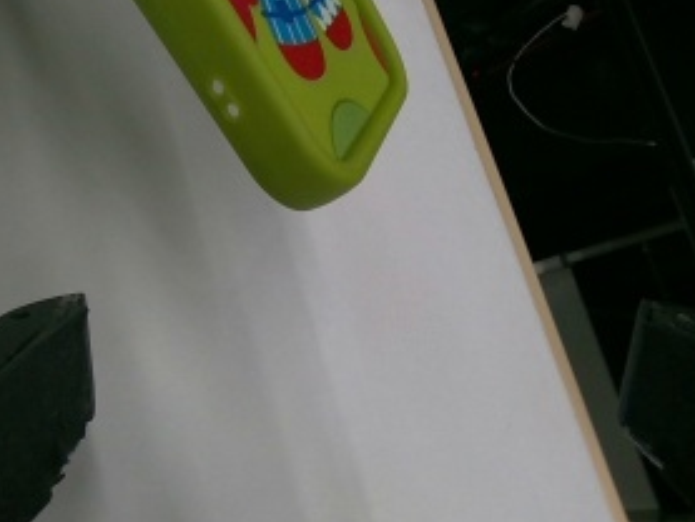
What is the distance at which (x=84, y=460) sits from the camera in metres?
0.120

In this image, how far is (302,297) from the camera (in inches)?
7.77

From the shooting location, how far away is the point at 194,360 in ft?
0.500

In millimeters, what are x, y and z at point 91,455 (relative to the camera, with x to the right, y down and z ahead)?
(-60, 46, 122)

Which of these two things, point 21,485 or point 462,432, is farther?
point 462,432

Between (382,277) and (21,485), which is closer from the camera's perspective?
(21,485)

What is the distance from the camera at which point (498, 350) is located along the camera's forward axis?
1.031 ft

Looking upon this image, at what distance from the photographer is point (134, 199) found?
15.3cm

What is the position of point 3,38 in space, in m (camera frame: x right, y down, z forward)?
(-0.090, -0.059, 0.136)

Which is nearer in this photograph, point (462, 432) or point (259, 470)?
point (259, 470)

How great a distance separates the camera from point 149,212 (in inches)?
6.13

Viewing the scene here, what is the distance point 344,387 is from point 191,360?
2.65 inches

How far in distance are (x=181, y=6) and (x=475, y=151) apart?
311 millimetres

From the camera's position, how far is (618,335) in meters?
1.638

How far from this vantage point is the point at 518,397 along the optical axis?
31.6 centimetres

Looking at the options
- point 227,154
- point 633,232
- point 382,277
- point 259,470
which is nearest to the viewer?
point 259,470

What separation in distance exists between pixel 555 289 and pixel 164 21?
1.728 m

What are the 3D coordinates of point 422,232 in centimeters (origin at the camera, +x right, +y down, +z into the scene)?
(3.8, -1.5, 28.7)

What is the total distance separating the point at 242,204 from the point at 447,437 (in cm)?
13.9

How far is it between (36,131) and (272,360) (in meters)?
0.096

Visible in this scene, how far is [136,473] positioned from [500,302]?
255 millimetres

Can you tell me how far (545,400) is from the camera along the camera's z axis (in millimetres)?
345

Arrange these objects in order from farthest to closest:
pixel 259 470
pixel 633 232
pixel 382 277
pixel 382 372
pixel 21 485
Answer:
1. pixel 633 232
2. pixel 382 277
3. pixel 382 372
4. pixel 259 470
5. pixel 21 485
